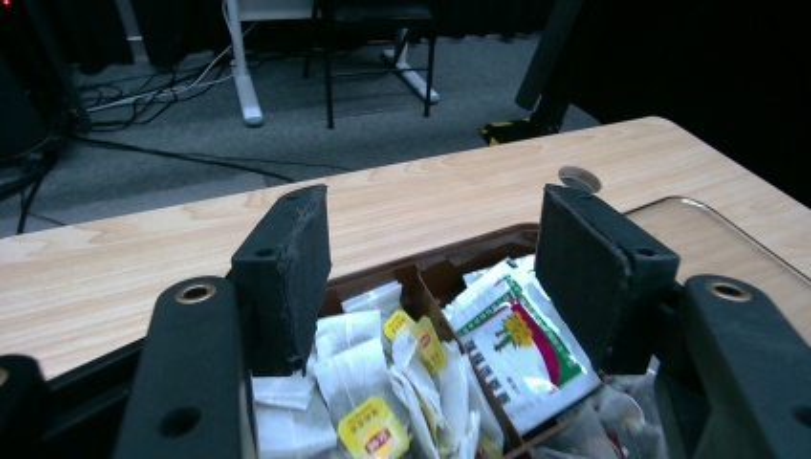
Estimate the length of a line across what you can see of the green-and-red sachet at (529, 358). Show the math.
True span ≈ 10.3 cm
Edge pixels: (482, 274), (559, 411)
Span in pixels = √((559 − 482)² + (411 − 274)²) = 157 px
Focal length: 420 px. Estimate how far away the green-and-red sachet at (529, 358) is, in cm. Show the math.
Depth = focal length × true span ÷ span in pixels = 420 × 10.3 ÷ 157 = 27.6 cm
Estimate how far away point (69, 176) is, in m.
1.306
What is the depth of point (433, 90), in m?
1.906
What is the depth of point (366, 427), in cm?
21.3
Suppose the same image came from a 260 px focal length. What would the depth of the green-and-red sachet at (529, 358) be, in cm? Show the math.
Depth = focal length × true span ÷ span in pixels = 260 × 10.3 ÷ 157 = 17.1 cm
